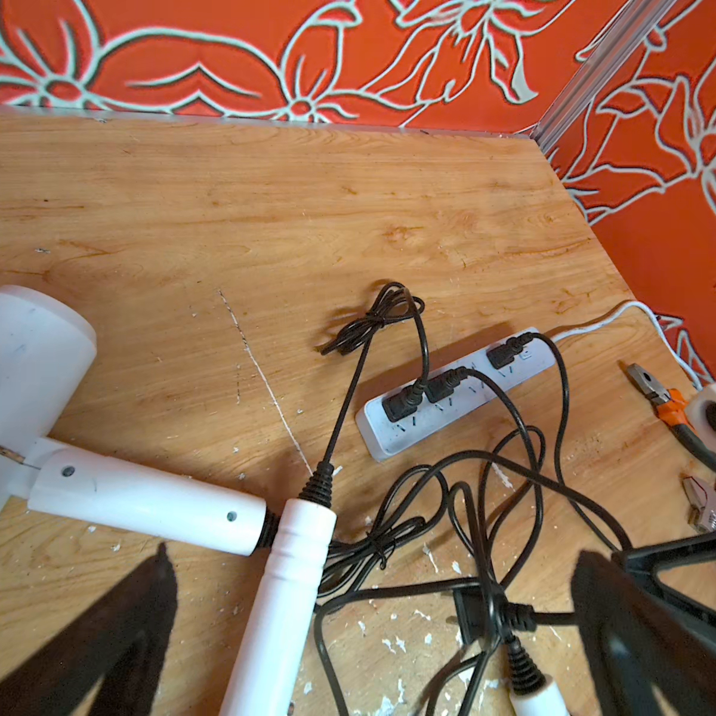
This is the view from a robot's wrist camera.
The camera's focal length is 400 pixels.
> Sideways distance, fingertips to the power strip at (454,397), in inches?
2.9 inches to the right, roughly.
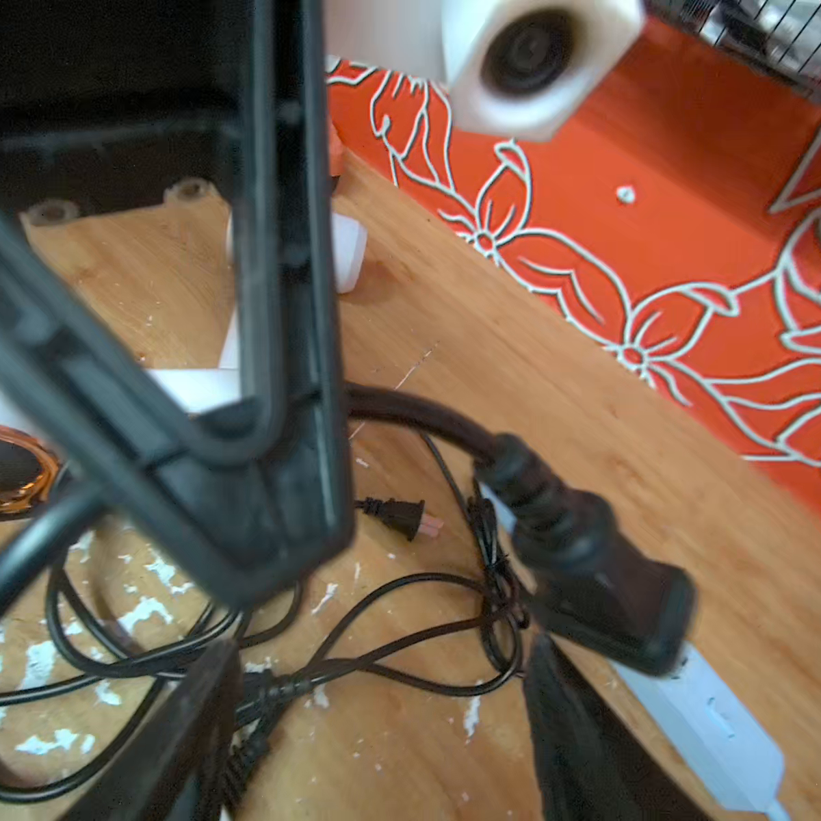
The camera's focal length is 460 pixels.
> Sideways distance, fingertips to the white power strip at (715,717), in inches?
7.8 inches to the right, roughly.
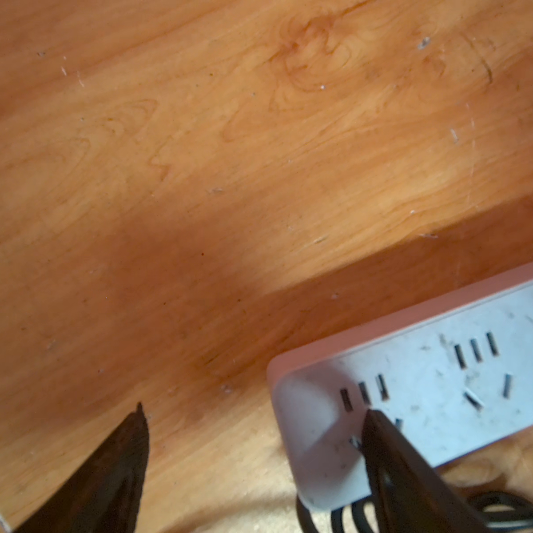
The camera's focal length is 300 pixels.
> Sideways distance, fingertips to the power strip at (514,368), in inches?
3.5 inches to the right, roughly.
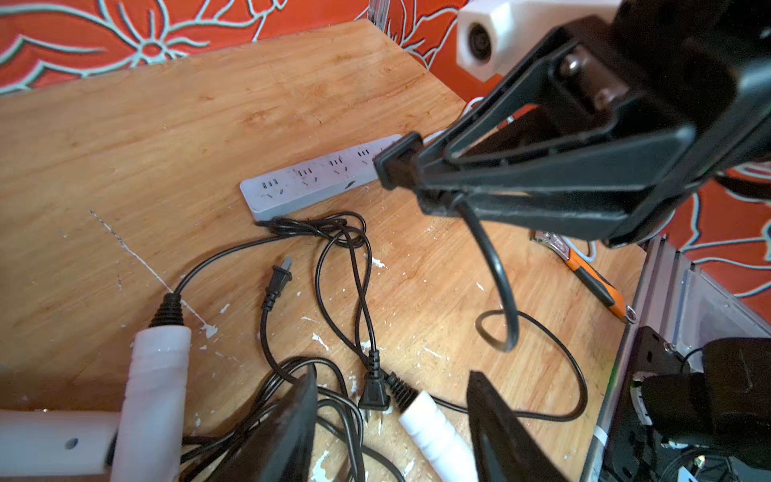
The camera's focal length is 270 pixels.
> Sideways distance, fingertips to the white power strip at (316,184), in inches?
3.5 inches to the left, roughly.
